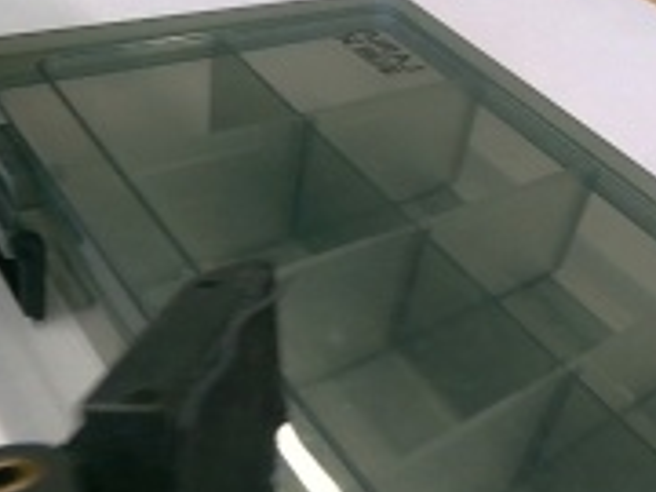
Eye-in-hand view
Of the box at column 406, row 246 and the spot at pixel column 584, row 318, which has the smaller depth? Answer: the box at column 406, row 246
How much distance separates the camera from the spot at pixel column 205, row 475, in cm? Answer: approx. 7.2 cm
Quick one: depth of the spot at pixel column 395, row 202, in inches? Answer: approx. 7.4 in
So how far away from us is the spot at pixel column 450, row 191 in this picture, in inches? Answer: approx. 10.4 in
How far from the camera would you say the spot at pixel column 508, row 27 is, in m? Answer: approx. 0.373 m
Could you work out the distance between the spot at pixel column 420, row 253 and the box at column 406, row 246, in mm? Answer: approx. 5 mm
